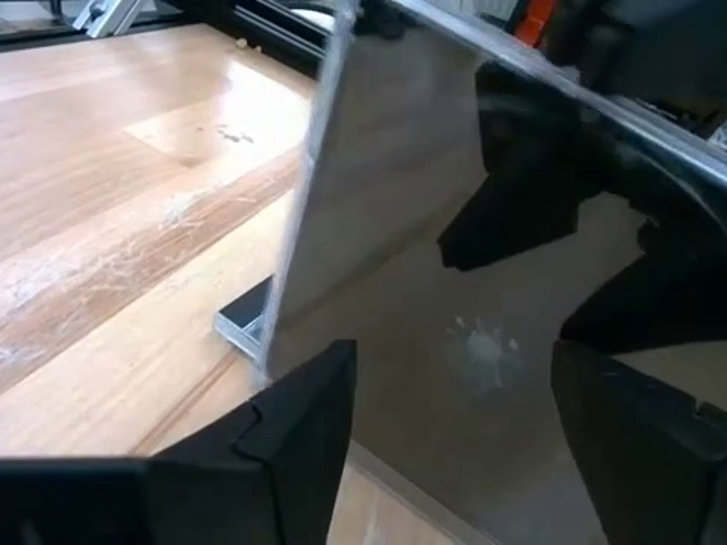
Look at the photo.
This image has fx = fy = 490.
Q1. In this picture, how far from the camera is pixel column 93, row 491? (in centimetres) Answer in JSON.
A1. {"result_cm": 3.7}

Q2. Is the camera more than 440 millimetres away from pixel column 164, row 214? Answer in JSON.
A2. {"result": false}

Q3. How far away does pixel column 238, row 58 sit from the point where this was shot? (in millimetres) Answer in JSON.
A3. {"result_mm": 396}

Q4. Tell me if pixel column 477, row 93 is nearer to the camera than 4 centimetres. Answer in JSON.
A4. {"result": false}

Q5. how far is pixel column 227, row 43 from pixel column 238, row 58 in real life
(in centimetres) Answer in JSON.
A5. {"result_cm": 2.6}

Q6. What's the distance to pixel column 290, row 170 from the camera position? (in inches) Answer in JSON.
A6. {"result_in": 11.9}

